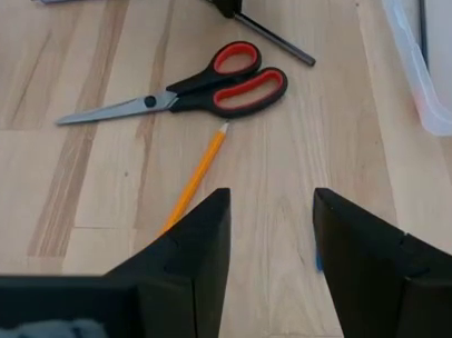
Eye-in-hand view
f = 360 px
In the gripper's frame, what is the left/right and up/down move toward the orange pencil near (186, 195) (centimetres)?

4.8 centimeters to the left, 7.6 centimeters down

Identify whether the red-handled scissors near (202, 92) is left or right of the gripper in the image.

left

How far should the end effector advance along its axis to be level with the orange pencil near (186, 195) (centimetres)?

13.9 centimeters

